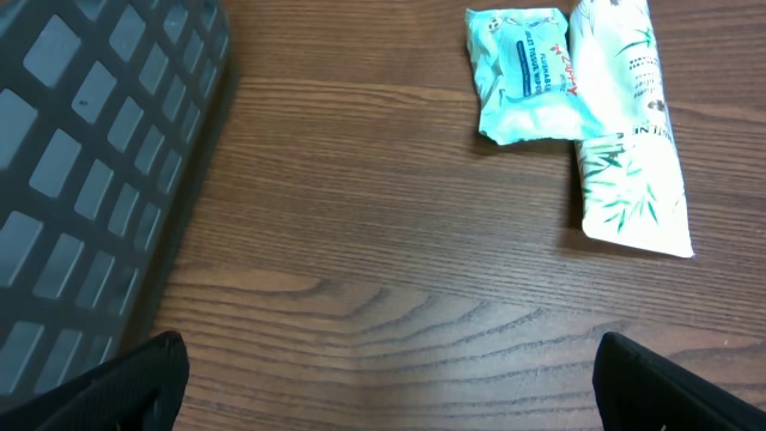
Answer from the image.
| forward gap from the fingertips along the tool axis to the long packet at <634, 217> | 5.2 inches |
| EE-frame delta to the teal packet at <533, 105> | right by 3.8 inches, up by 1.0 inches and forward by 7.4 inches |
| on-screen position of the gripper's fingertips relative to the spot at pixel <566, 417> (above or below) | above |
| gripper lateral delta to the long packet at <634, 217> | right by 5.7 inches |
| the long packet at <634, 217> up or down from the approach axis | down |
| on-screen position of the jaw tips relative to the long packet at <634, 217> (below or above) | below |
